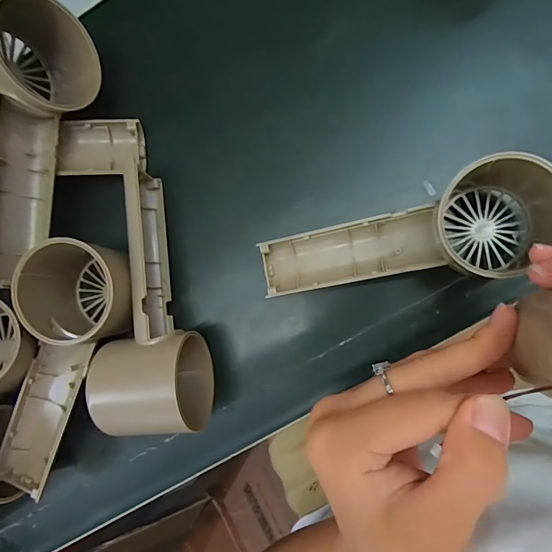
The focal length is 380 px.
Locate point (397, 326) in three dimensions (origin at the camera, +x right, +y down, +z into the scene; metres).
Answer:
(0.076, 0.033, 0.236)

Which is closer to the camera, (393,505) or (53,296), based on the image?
(393,505)

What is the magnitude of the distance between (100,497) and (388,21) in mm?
370

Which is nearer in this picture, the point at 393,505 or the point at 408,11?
the point at 393,505

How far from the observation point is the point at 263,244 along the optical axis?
0.777 feet

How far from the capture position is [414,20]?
0.256 m

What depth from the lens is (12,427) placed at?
0.763ft

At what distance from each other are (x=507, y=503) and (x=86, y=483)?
0.905 feet

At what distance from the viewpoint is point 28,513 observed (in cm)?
26.4

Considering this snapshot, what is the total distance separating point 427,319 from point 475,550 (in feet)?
0.439

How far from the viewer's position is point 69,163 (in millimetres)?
252

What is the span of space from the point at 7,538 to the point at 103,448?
0.098 m

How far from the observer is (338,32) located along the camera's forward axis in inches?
10.36

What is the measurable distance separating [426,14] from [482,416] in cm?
25.1

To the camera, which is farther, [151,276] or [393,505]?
[151,276]

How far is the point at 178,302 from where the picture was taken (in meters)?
0.250

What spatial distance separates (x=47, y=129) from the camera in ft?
0.803

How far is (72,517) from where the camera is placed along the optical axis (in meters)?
0.258

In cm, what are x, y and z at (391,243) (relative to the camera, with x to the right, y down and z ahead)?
(6.7, -1.8, 22.0)

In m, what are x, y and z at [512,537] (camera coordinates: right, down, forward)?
(0.136, 0.151, 0.206)

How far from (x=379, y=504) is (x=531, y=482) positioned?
17.3 centimetres
